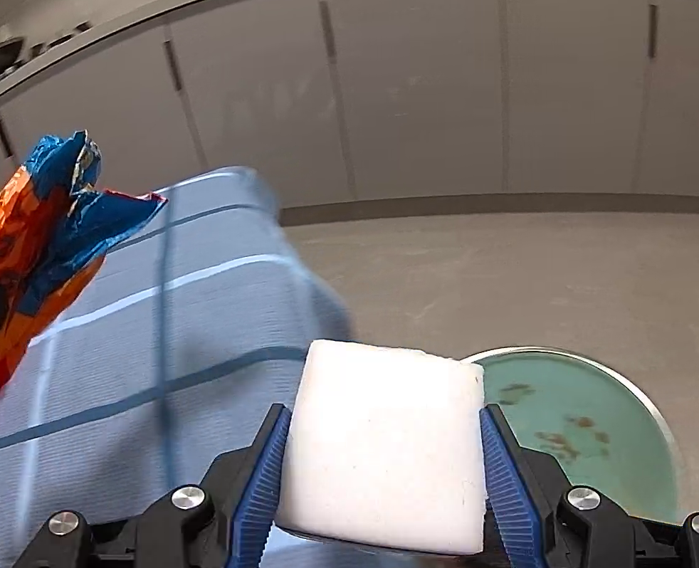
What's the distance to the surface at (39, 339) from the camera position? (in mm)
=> 299 millimetres
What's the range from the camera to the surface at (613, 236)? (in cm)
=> 108.0 centimetres
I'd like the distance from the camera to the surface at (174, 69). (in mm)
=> 1048 millimetres
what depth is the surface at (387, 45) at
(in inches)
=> 38.0 inches
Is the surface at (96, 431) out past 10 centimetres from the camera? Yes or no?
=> yes
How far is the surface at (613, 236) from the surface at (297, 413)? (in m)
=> 1.237 metres
